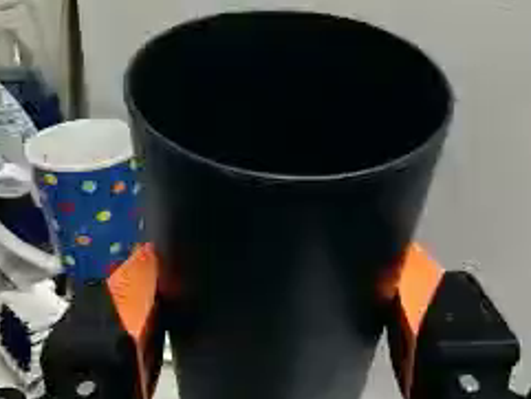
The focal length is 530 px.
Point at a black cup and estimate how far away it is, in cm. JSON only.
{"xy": [287, 126], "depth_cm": 17.8}
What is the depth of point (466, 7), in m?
0.22
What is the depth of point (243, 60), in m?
0.17
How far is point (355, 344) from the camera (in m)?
0.14
